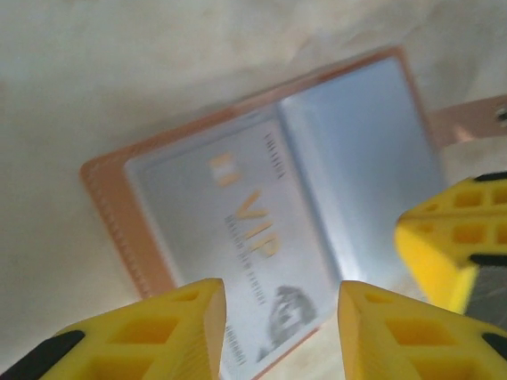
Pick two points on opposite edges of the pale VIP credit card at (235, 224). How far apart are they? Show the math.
Actual span ~ 9.5 cm
Edges: (198, 133), (287, 352)
Apparent span = sqrt((287 - 198)**2 + (352 - 133)**2) = 236 px
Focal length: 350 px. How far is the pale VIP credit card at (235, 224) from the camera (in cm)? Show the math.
Depth = focal length * actual span / apparent span = 350 * 9.5 / 236 = 14.1 cm
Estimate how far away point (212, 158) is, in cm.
12.9
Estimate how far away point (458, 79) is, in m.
0.210
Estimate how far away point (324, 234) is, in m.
0.151
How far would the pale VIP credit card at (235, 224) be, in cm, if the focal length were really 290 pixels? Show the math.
Depth = focal length * actual span / apparent span = 290 * 9.5 / 236 = 11.7 cm
